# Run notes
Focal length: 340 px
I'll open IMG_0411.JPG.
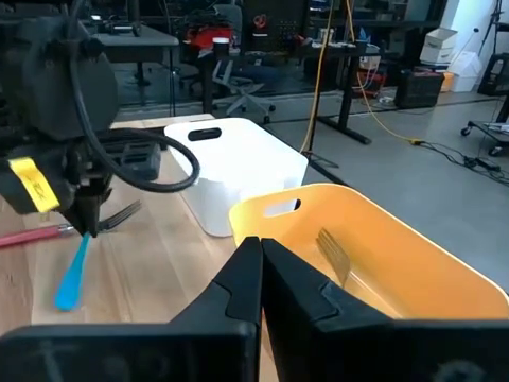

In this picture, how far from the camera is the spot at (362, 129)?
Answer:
348.5cm.
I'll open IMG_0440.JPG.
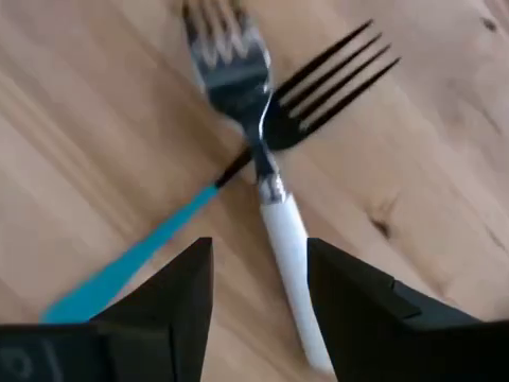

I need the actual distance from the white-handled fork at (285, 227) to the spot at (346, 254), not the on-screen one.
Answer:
4.7cm.
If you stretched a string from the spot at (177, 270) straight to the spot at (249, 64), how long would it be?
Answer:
8.1cm.
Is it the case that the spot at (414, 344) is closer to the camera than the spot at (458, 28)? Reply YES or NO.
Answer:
YES.
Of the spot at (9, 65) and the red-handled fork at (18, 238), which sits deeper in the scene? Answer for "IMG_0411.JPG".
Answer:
The red-handled fork at (18, 238).
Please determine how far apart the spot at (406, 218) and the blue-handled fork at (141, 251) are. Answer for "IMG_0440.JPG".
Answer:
11.2cm.
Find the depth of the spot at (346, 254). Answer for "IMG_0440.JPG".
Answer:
9.3cm.
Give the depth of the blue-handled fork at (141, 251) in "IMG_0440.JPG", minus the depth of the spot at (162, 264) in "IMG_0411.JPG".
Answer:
-22.4cm.
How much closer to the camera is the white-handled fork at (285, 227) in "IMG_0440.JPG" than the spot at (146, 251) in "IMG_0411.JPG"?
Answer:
24.2cm.
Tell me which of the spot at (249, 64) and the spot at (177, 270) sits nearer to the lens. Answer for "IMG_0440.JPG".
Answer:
The spot at (177, 270).
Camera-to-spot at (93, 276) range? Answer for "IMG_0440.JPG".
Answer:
13.9cm.
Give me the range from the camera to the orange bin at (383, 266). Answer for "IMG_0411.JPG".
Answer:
34.0cm.
